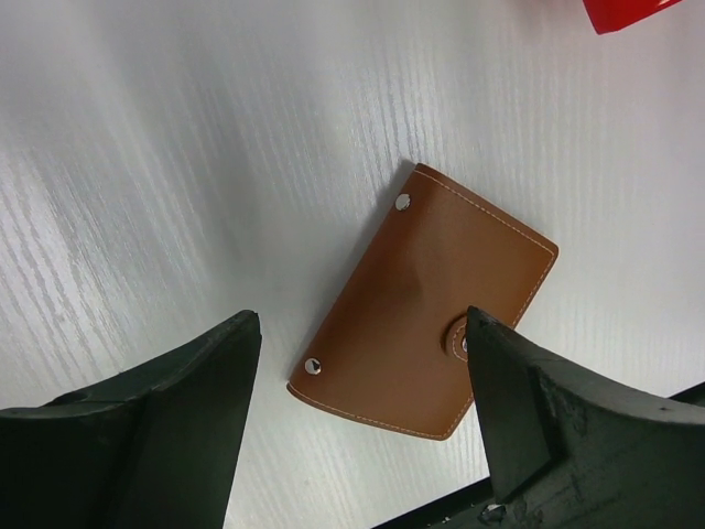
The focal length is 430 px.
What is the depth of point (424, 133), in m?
0.162
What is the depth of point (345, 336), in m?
0.167
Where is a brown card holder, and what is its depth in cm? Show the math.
Pixel: (382, 364)
Endpoints: (362, 421), (490, 205)
Span in the image = √((490 - 362)² + (421 - 205)²) = 251 px
Actual span ≈ 10.4 cm
Depth = focal length · actual span / span in the image = 430 · 10.4 / 251 = 17.8 cm
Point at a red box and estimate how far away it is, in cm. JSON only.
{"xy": [613, 21], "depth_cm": 13.6}
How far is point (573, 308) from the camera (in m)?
0.213
